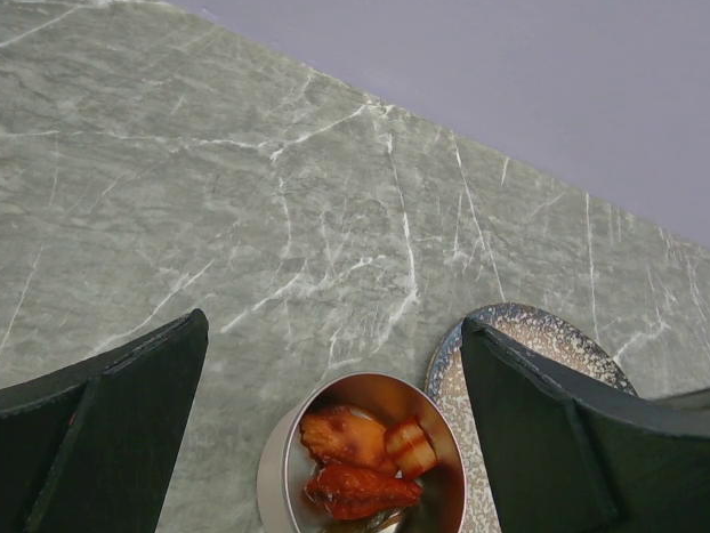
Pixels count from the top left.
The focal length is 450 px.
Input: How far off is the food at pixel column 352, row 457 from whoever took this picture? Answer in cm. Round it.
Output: 28cm
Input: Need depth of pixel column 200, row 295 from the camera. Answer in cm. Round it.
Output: 32cm
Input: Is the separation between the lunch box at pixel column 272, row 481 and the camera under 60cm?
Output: Yes
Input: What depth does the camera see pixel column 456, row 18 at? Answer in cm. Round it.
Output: 47cm
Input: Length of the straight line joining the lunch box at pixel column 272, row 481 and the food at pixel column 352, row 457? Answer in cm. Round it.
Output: 6cm
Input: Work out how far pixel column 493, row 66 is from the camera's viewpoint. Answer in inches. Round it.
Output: 20in
